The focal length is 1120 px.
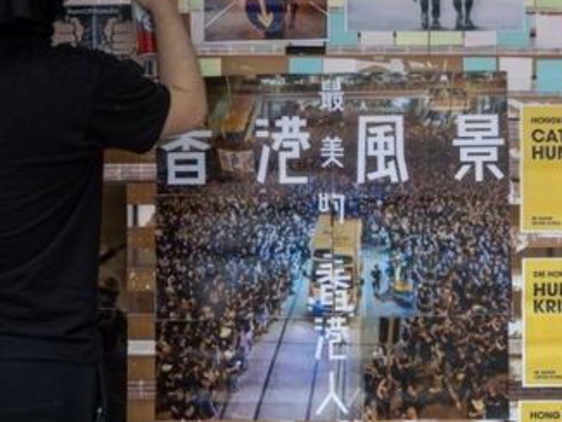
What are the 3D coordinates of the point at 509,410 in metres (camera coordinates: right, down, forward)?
(0.70, 0.61, 3.41)

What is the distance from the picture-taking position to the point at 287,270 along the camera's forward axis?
3.46 metres

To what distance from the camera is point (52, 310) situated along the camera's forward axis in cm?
270

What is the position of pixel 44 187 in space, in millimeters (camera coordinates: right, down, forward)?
(-564, -56, 2717)

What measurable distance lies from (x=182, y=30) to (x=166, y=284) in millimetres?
810

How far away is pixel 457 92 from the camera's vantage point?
3.43m

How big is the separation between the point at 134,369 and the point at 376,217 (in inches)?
34.7

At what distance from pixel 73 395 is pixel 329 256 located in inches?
40.8

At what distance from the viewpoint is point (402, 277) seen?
11.3 ft

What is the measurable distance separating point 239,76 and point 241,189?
0.35 m

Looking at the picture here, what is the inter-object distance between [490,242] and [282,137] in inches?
28.3

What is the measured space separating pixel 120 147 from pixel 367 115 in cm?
91

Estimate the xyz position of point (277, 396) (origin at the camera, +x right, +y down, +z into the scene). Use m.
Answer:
(-0.01, 0.57, 3.46)

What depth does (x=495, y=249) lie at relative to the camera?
3.41m

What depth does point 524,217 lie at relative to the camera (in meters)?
3.42

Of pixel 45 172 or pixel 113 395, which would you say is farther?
pixel 113 395

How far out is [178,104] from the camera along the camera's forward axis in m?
2.96

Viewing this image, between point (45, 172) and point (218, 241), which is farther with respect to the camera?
point (218, 241)

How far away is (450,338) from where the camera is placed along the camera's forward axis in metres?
3.41

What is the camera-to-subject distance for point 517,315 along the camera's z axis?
341 centimetres

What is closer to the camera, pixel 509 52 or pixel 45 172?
pixel 45 172
